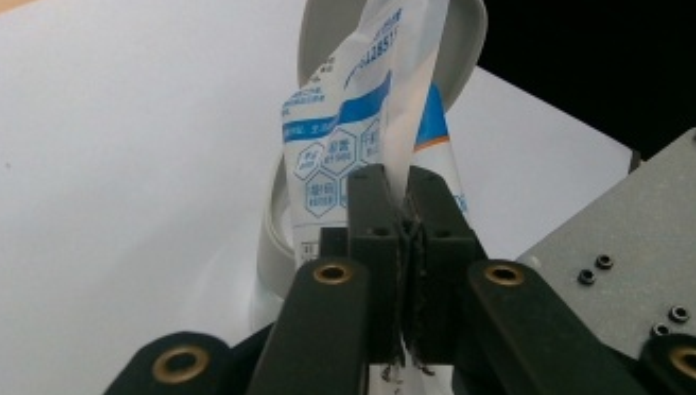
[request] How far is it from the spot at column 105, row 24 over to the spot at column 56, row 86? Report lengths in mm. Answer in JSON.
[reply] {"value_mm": 86}
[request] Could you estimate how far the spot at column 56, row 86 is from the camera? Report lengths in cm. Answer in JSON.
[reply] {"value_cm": 33.9}
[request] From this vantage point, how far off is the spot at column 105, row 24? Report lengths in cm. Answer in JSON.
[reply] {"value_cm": 39.5}
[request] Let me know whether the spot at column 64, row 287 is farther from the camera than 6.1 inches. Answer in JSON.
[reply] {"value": true}
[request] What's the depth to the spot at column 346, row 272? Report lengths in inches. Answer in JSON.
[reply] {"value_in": 3.1}
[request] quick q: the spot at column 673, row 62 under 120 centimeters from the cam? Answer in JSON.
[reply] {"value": true}
